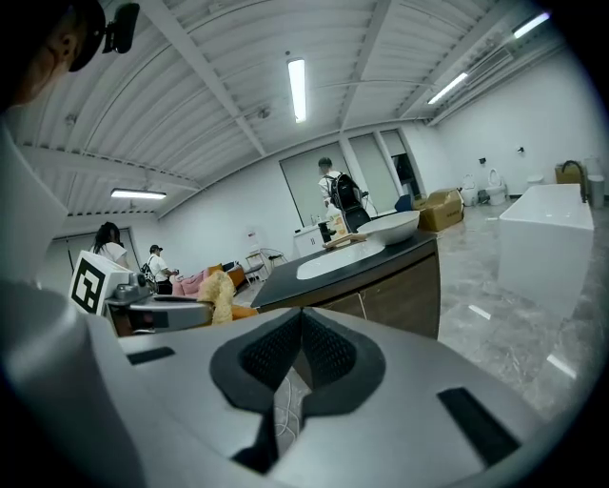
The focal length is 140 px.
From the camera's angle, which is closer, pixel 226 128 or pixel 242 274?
pixel 226 128

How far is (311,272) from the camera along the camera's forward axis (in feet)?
2.222

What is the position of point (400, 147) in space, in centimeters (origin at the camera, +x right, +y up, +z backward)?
(267.0, 257.2, -314.0)

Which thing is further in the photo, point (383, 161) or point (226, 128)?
point (383, 161)

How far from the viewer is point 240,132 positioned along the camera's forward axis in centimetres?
214.8

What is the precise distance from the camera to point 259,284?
3.043 meters

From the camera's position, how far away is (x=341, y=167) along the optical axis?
3.299m

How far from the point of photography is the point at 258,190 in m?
3.314

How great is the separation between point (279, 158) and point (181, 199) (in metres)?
2.893

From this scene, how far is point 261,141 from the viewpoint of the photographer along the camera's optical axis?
8.756 ft

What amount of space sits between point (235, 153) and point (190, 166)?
1.009 m

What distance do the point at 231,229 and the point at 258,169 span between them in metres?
1.640

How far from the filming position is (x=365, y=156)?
3.204 m

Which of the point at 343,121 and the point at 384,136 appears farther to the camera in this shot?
the point at 384,136

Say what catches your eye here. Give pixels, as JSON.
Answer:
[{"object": "pan", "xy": [392, 225]}]

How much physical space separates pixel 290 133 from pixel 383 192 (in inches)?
104.36

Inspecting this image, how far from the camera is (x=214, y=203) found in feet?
10.936

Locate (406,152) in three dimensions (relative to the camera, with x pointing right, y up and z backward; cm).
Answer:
(286.3, 242.0, -313.3)
